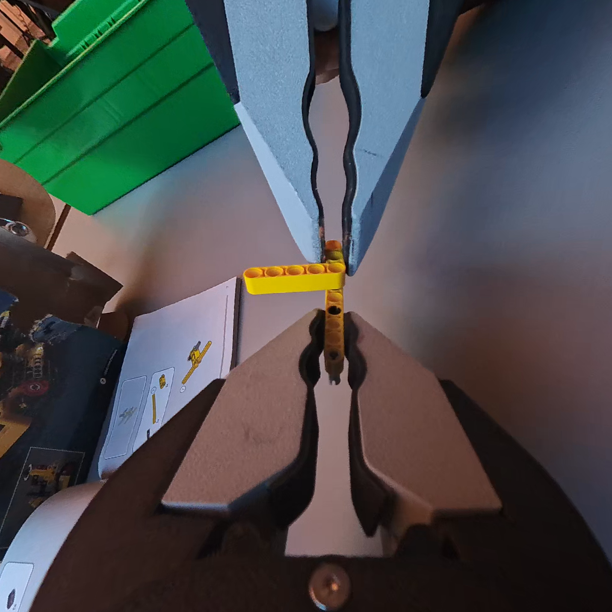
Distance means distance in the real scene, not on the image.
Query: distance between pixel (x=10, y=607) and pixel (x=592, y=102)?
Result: 36.4 cm
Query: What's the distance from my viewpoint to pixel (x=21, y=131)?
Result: 34.7 cm
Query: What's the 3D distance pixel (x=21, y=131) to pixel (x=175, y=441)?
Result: 39.0 cm
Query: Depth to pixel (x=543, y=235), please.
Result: 15.4 cm
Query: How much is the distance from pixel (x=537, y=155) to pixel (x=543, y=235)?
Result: 4.9 cm
